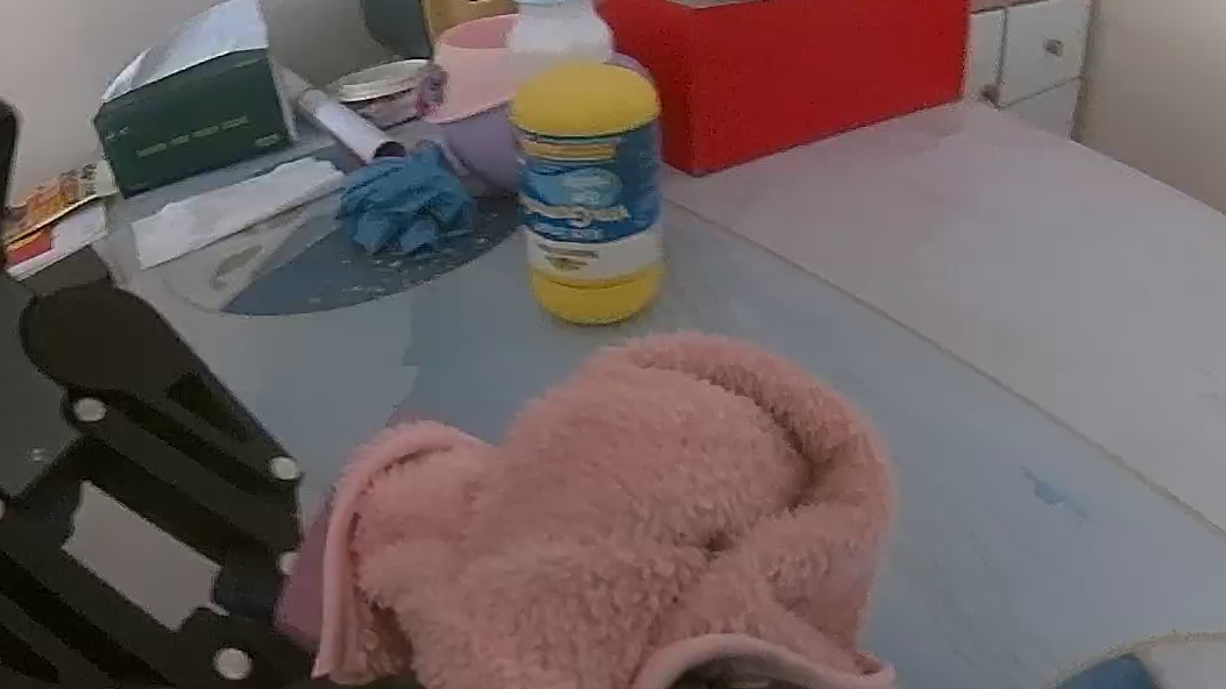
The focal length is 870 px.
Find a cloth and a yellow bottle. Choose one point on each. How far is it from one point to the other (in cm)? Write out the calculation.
Cloth: at (691, 505), depth ≈ 12.6 cm
Yellow bottle: at (587, 132), depth ≈ 33.5 cm
Difference in the image plane ≈ 13.4 cm
Depth difference = 33.5 − 12.6 = 20.9 cm
Distance = √(difference in the image plane² + depth difference²) = √(13.4² + 20.9²) = 24.8 cm
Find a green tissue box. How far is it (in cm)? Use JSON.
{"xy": [199, 105], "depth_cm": 58.1}
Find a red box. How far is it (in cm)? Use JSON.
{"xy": [840, 42], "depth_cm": 50.7}
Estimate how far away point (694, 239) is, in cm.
46.1
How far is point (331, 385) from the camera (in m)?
0.392
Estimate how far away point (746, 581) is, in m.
0.122
